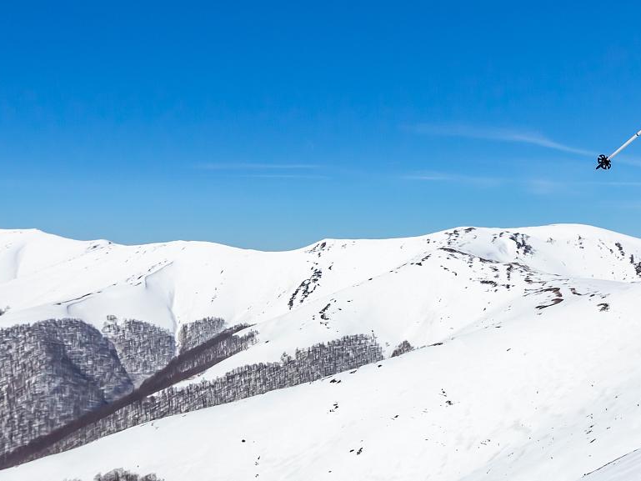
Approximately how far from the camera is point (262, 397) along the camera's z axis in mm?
68465

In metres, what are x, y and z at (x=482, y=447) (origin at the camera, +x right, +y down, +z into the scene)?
(10.25, 12.92, 37.75)

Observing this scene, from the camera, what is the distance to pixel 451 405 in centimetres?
4513

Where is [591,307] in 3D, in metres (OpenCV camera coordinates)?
(25.88, 6.39, 55.90)

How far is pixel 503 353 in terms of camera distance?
172ft

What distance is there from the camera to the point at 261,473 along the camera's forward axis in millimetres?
50530

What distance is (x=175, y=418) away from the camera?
75.1m

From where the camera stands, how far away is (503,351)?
52.7 meters

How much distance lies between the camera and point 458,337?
6880 centimetres

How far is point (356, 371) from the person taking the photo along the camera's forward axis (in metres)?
65.3

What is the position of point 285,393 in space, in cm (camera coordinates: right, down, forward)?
(-309, 1592, 6634)

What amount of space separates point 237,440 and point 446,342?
945 inches

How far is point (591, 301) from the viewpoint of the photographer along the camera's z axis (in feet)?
195
